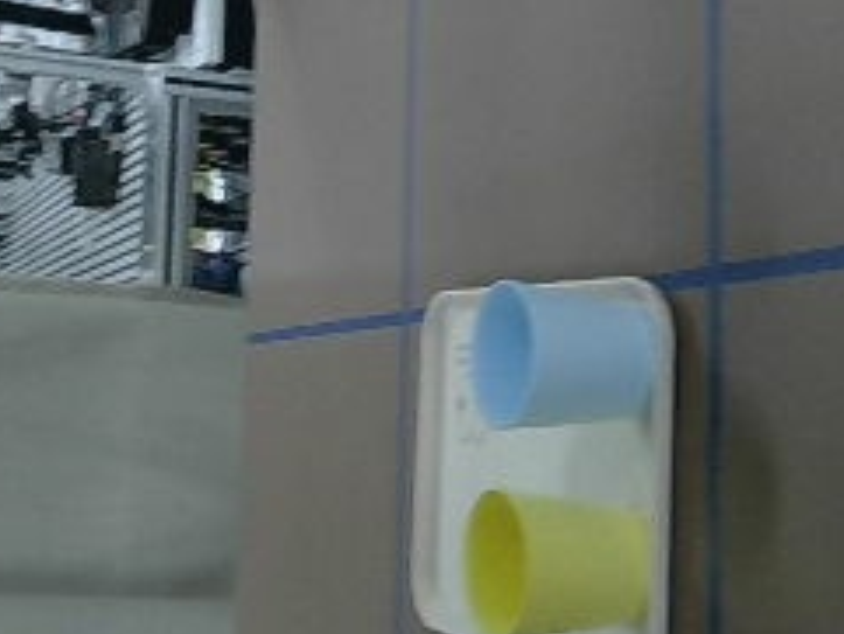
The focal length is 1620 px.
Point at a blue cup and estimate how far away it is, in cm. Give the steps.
Pixel: (562, 355)
Edges: (474, 353), (656, 353)
Apparent span = 656 − 474 = 182 px
True span ≈ 9.6 cm
Distance from the camera = focal length × true span / apparent span = 1620 × 9.6 / 182 = 85.5 cm
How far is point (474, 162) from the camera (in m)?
1.085
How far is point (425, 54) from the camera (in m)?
1.181
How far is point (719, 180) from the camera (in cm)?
80.7
